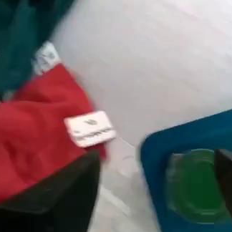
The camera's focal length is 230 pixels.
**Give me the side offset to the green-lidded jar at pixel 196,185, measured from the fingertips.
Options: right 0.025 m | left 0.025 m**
right 0.025 m

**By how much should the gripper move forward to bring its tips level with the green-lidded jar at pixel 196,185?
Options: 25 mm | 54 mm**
25 mm

